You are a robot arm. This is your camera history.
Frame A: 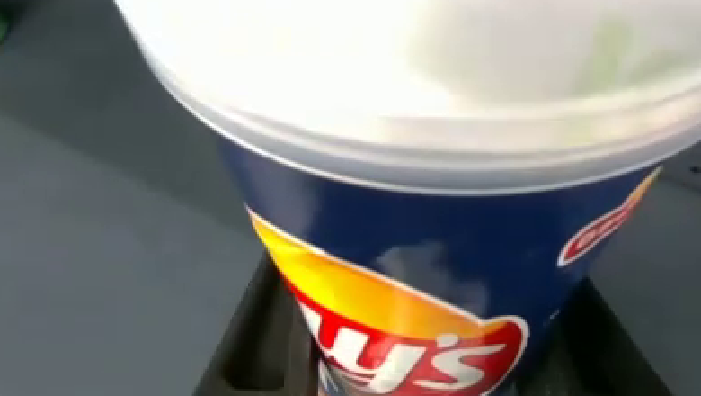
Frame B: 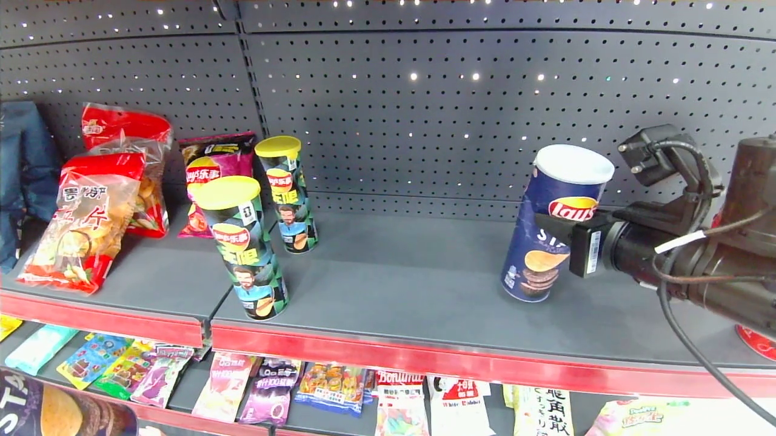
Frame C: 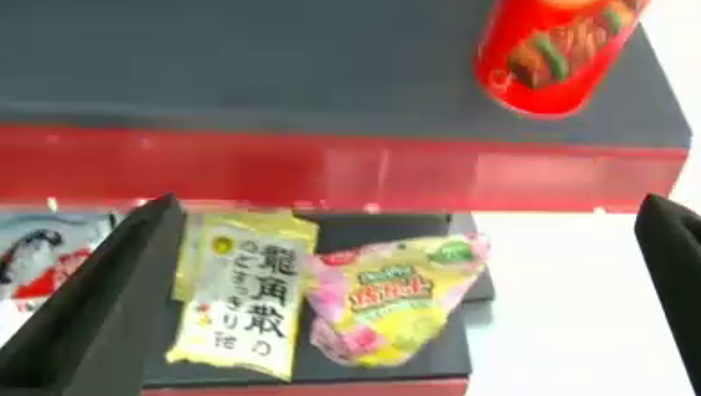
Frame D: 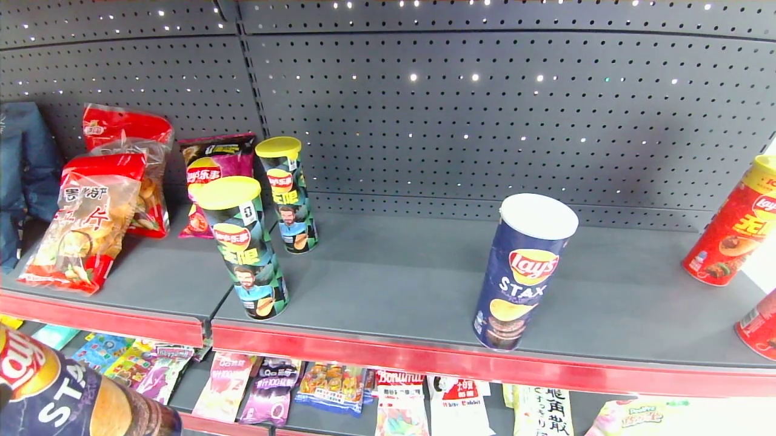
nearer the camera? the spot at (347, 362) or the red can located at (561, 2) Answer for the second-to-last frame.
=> The red can located at (561, 2).
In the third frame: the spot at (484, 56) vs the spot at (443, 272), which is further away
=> The spot at (443, 272).
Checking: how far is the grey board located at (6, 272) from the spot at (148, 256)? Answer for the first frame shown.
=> 7.1 cm.
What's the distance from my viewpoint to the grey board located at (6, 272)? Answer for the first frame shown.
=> 30.8 cm.
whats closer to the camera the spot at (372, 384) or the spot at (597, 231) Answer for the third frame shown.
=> The spot at (372, 384).
